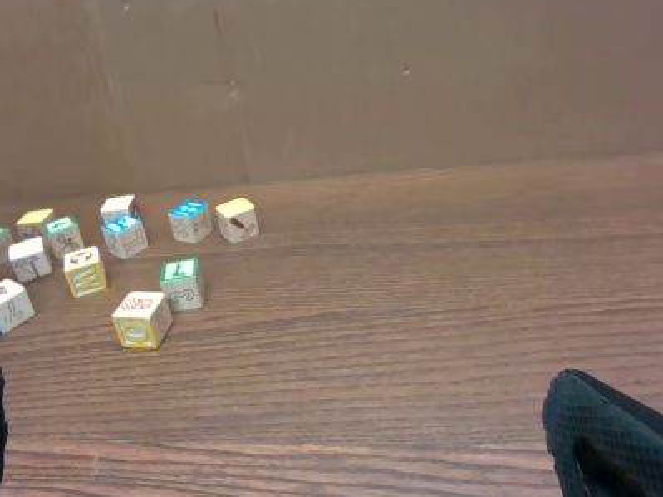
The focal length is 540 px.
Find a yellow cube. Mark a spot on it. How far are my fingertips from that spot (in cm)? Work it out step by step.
Where the fingertips would meet: pixel (286, 395), depth ≈ 9.5 cm
Yellow cube: pixel (83, 266), depth ≈ 47.1 cm
Ahead = object depth - fingertip depth = 47.1 - 9.5 = 37.6 cm
Right of the fingertips ≈ -17.8 cm
Down from the fingertips ≈ 2.6 cm
Total distance = √(ahead² + right² + down²) = √(37.6² + (-17.8)² + 2.6²) = 41.7 cm
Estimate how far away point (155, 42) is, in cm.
60.0
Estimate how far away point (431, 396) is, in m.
0.32
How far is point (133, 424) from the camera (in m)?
0.34
